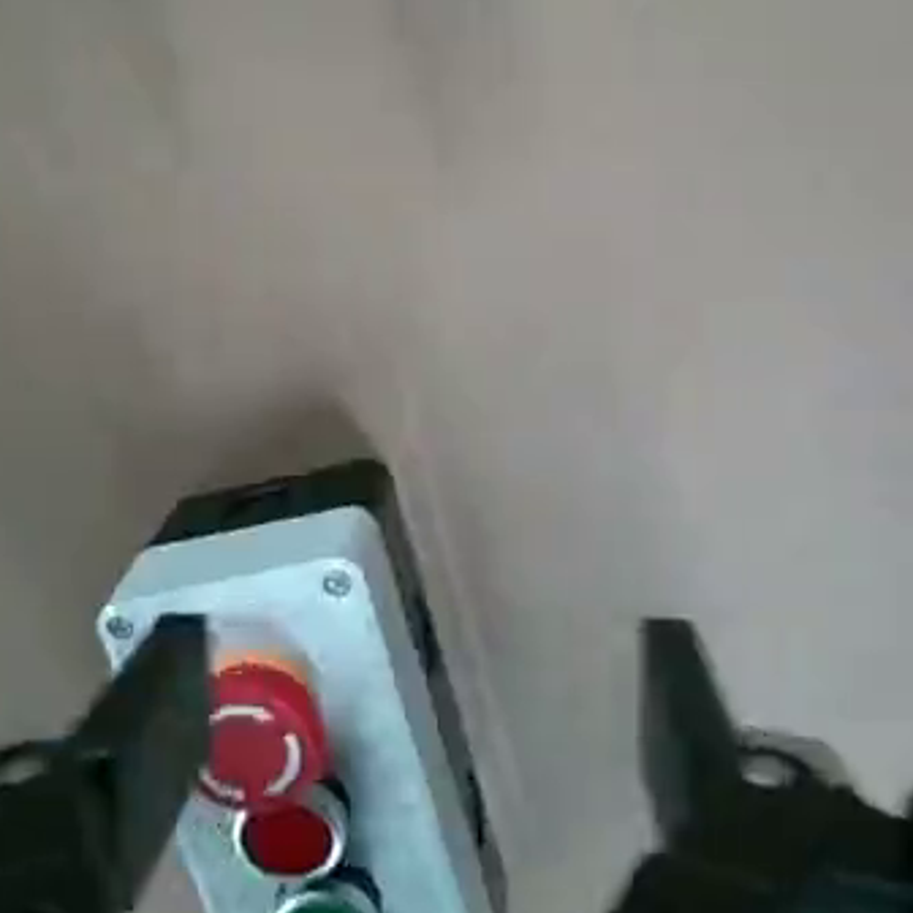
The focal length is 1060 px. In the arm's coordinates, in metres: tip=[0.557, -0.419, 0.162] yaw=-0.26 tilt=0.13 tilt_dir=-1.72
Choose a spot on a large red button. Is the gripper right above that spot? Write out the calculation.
Large red button: pixel (262, 732)
Going straight down, the gripper lands at: (459, 345)
Offset right in the picture ≈ -0.046 m
Offset up in the picture ≈ -0.072 m
Picture right, in the arm's axes = (cos(yaw), sin(yaw)) = (cos(-0.26), sin(-0.26)) = (0.966, -0.257)
Picture up, in the arm's axes = (-sin(yaw), cos(yaw)) = (0.257, 0.966)
Move = offset right × picture right + offset up × picture up = -0.046 × (0.966, -0.257) + (-0.072) × (0.257, 0.966) = (-0.063, -0.058) m
New position = tip + move = (0.557, -0.419) + (-0.063, -0.058) = (0.494, -0.477) m
Length of the move = √((-0.063)² + (-0.058)²) = 0.086 m
Lined up (within 0.02 m)? 0.086 ≥ 0.02, so no
